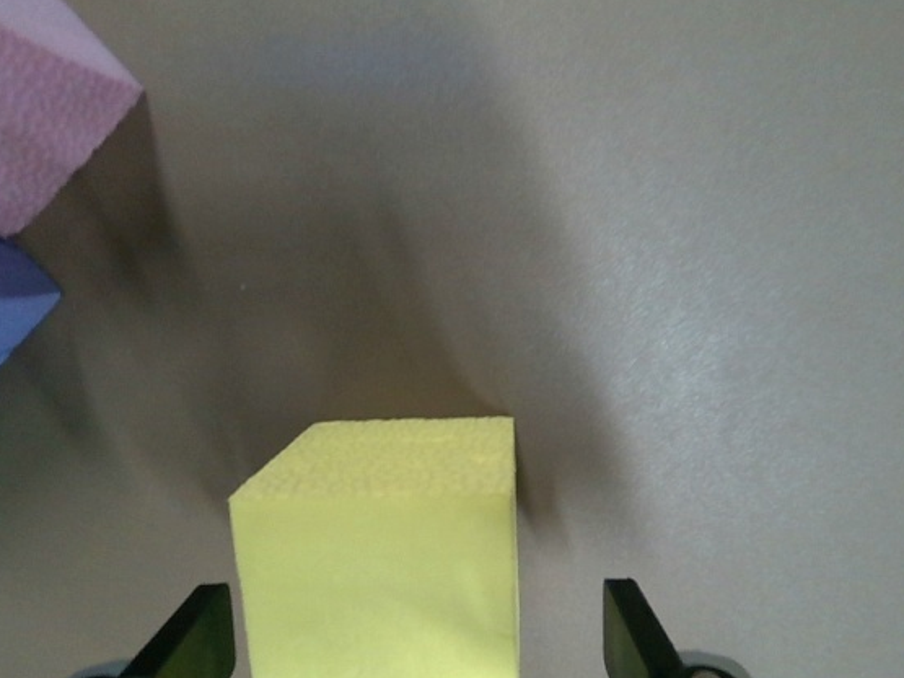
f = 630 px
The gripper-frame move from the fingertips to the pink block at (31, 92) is ninety-one millimetres to the left, one hundred twenty-four millimetres up and two millimetres back.
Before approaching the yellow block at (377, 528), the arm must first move six millimetres to the left and thirty millimetres up.
